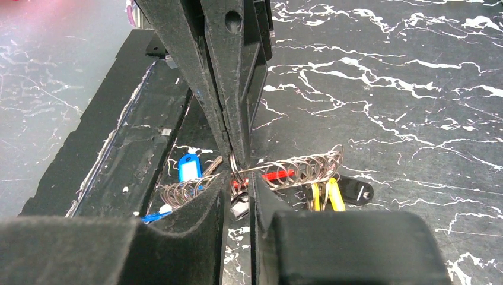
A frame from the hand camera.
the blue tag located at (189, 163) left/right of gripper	left
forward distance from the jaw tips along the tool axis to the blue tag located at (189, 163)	2.8 inches
